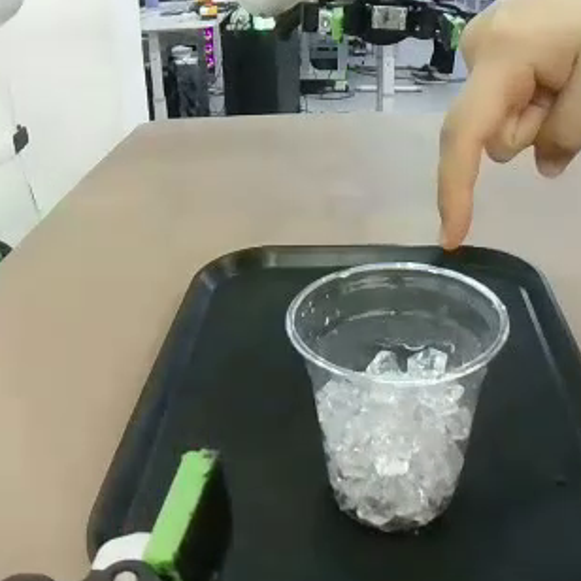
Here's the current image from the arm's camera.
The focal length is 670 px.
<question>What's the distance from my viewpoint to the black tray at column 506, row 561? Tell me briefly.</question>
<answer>11.1 inches.</answer>
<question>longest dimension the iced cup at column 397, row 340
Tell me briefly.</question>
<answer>It's about 4.6 inches long.</answer>
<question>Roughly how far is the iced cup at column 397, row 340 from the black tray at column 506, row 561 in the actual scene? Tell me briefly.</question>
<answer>Somewhere around 4.6 inches.</answer>
